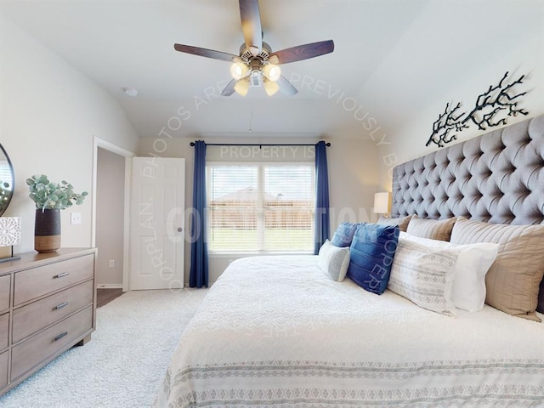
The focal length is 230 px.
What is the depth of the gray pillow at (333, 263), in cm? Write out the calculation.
Endpoints: (330, 241), (330, 278)
Physical span ≈ 27.8 cm
Span in the image = 278 - 241 = 37 px
Distance from the camera = focal length × physical span / span in the image = 230 × 27.8 / 37 = 172.8 cm
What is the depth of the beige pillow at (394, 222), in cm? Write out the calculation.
Endpoints: (379, 217), (407, 226)
Physical span ≈ 29.9 cm
Span in the image = √((407 - 379)² + (226 - 217)²) = 29 px
Distance from the camera = focal length × physical span / span in the image = 230 × 29.9 / 29 = 237.1 cm
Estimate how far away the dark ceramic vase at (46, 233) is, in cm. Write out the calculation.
Endpoints: (47, 208), (47, 253)
Physical span ≈ 35.4 cm
Span in the image = 253 - 208 = 45 px
Distance from the camera = focal length × physical span / span in the image = 230 × 35.4 / 45 = 180.9 cm
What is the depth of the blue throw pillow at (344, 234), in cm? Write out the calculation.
Endpoints: (348, 222), (339, 247)
Physical span ≈ 23.3 cm
Span in the image = √((348 - 339)² + (247 - 222)²) = 27 px
Distance from the camera = focal length × physical span / span in the image = 230 × 23.3 / 27 = 198.5 cm
